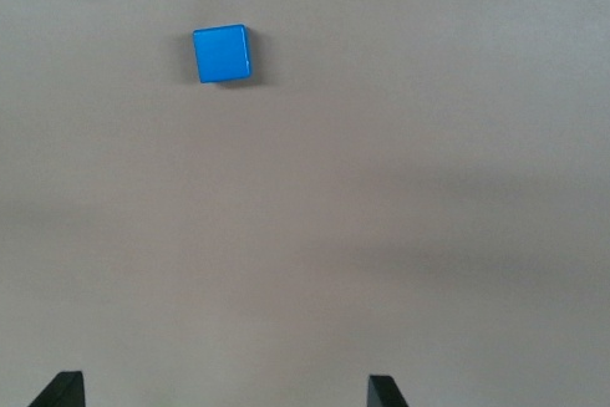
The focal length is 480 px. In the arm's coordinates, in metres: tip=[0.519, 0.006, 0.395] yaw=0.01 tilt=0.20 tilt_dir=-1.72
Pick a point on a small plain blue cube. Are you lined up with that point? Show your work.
Small plain blue cube: at (219, 46)
Spot straight below the gripper: (261, 154)
Error right in the picture ≈ -0.037 m
Error up in the picture ≈ 0.114 m
Picture right, in the arm's axes = (cos(yaw), sin(yaw)) = (cos(0.01), sin(0.01)) = (1.000, 0.010)
Picture up, in the arm's axes = (-sin(yaw), cos(yaw)) = (-0.010, 1.000)
Move = error right · picture right + error up · picture up = -0.037 · (1.000, 0.010) + 0.114 · (-0.010, 1.000) = (-0.038, 0.114) m
Goal = tip + move = (0.519, 0.006) + (-0.038, 0.114) = (0.481, 0.120) m
Distance to move = √((-0.038)² + 0.114²) = 0.120 m
Lined up (within 0.02 m)? 0.120 ≥ 0.02, so no
